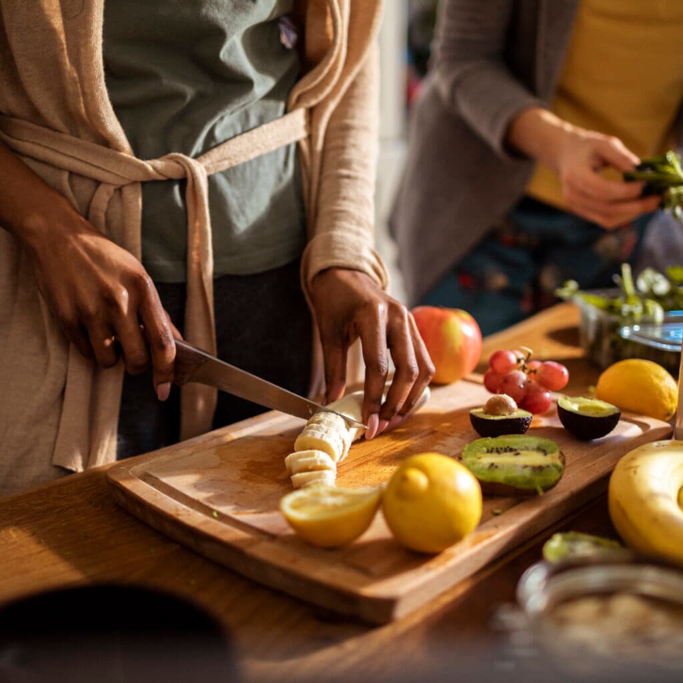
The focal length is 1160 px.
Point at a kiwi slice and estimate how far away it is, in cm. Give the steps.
Position in the image: (514, 464)
Edge pixels: (459, 459), (563, 467)
Size in the image = √((563 − 459)² + (467 − 459)²) = 104 px
True size ≈ 7.2 cm
Depth = focal length × true size / size in the image = 1160 × 7.2 / 104 = 80.3 cm
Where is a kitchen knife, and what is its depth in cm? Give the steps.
Position in the image: (243, 383)
Edge pixels: (176, 359), (366, 428)
Size in the image = √((366 − 176)² + (428 − 359)²) = 202 px
True size ≈ 15.3 cm
Depth = focal length × true size / size in the image = 1160 × 15.3 / 202 = 87.9 cm
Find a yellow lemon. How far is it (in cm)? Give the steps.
Position in the image: (331, 513)
Edge pixels: (285, 516), (376, 509)
Size in the image = √((376 − 285)² + (516 − 509)²) = 91 px
True size ≈ 5.7 cm
Depth = focal length × true size / size in the image = 1160 × 5.7 / 91 = 72.7 cm
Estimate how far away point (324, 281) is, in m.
0.946
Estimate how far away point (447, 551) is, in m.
0.724
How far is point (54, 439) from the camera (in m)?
0.892
